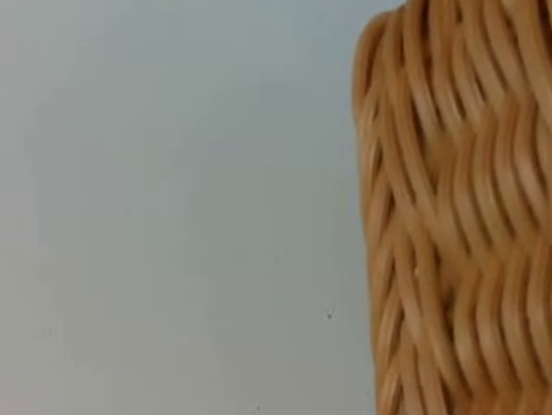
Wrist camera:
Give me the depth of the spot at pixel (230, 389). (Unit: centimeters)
30.5 centimeters

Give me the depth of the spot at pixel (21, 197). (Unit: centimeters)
29.3 centimeters

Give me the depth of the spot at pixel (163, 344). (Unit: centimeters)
29.9 centimeters

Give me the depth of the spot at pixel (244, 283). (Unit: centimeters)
31.9 centimeters

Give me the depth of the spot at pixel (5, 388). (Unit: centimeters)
27.4 centimeters

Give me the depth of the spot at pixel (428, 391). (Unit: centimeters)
15.7 centimeters

